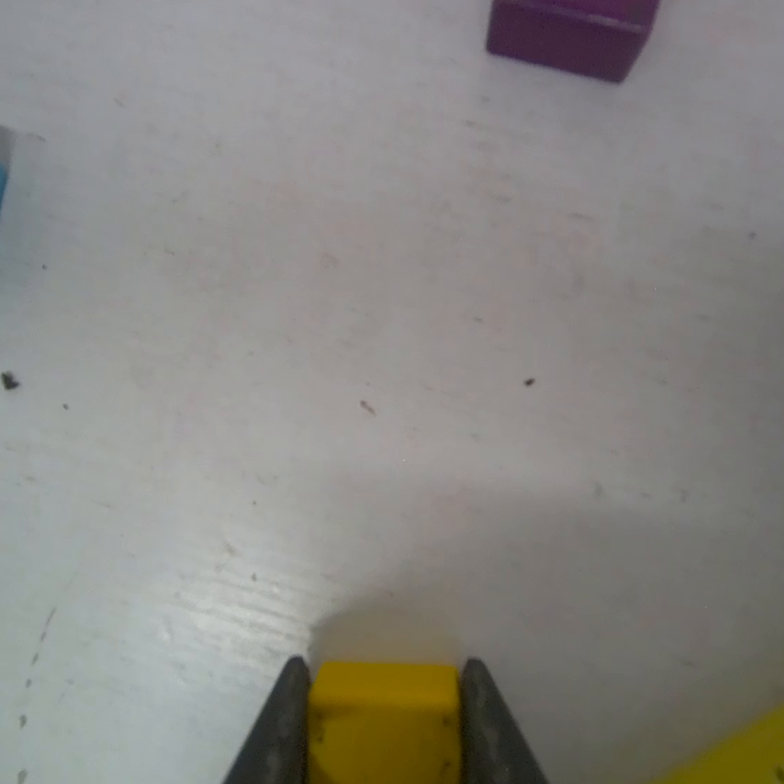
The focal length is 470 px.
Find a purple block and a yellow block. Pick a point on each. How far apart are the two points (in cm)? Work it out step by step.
Purple block: at (580, 36), depth: about 8.4 cm
Yellow block: at (383, 710), depth: about 8.2 cm
Offset across the image: about 11.6 cm
Depth offset = 8.4 - 8.2 = 0.2 cm
Straight-line distance = sqrt(offset across the image^2 + depth offset^2) = sqrt(11.6^2 + 0.2^2) = 11.6 cm
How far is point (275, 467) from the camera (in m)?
0.098
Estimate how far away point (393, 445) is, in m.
0.096
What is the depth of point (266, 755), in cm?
7.0
